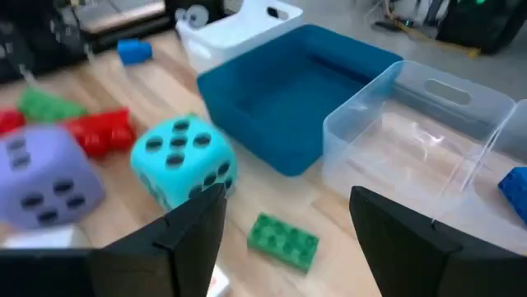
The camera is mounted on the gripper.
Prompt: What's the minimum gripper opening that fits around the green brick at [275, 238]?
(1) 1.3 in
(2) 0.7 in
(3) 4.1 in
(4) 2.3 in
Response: 1

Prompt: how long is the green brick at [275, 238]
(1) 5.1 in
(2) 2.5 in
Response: 2

